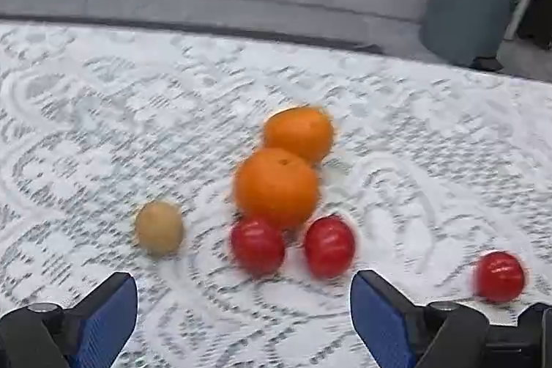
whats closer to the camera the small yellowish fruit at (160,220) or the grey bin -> The small yellowish fruit.
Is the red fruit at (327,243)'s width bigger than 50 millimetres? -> Nope.
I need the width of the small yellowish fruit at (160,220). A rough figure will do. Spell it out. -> Twenty-five millimetres.
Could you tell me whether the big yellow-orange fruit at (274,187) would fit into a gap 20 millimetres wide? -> Nope.
